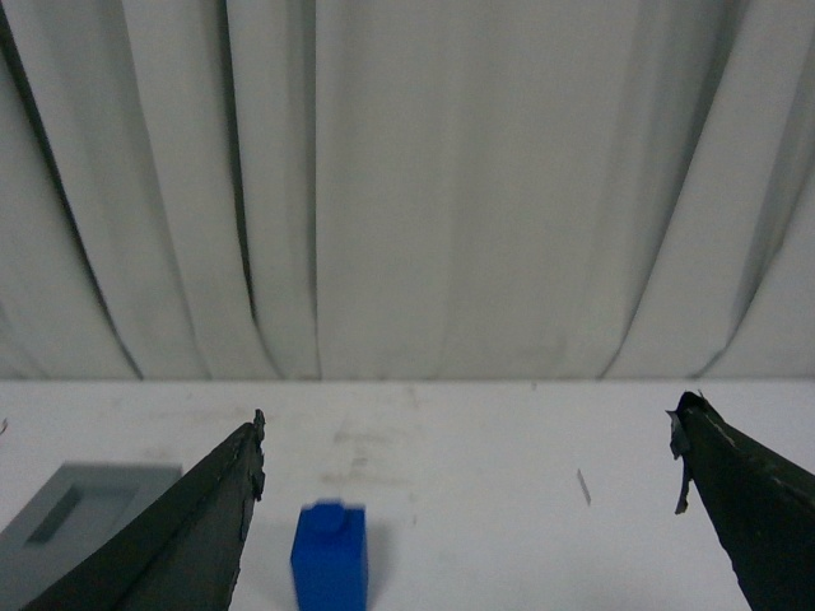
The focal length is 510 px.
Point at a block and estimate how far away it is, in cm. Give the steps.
Position in the image: (329, 550)
Endpoints: (292, 555), (366, 555)
Size in pixels = 366 - 292 = 74 px
True size ≈ 4.6 cm
Distance from the camera = focal length · true size / size in pixels = 510 · 4.6 / 74 = 31.7 cm
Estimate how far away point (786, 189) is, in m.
0.492
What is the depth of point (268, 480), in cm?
47.2
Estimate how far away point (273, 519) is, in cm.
43.2
